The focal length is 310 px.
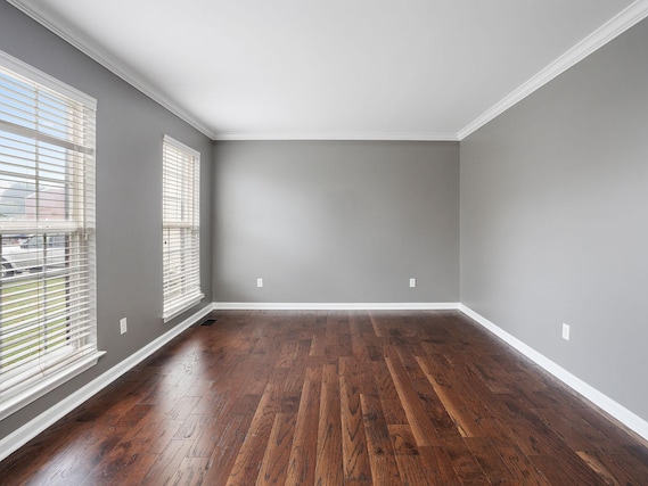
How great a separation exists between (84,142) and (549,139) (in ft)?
11.8

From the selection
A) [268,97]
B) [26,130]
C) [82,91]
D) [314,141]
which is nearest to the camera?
[26,130]

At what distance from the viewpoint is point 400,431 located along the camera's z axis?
5.99ft

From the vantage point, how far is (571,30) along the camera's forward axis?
6.58 ft

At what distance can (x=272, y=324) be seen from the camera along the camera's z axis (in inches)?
152

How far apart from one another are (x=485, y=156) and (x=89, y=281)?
4045 mm

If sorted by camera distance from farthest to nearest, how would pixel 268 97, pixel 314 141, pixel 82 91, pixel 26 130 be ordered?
1. pixel 314 141
2. pixel 268 97
3. pixel 82 91
4. pixel 26 130

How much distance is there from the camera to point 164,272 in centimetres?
331

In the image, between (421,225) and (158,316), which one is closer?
(158,316)

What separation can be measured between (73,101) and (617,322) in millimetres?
3883

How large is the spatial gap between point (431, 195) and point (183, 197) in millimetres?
3212

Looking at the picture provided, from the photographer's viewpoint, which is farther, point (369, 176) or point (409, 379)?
point (369, 176)

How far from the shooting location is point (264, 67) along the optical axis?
257cm

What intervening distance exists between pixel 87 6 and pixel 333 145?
9.48ft

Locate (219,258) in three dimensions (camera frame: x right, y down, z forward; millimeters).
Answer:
(-1471, 224, 4500)

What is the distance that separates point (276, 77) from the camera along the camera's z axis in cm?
273

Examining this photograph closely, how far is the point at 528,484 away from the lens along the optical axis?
1441mm

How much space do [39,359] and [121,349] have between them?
2.21 ft

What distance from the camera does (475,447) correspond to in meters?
1.69

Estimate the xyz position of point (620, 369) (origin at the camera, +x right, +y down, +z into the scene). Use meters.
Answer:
(1.89, 0.81, 1.93)

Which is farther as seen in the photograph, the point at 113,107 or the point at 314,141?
the point at 314,141

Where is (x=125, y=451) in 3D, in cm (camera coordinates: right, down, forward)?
(-106, 112, 174)

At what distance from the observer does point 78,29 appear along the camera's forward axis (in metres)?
2.11
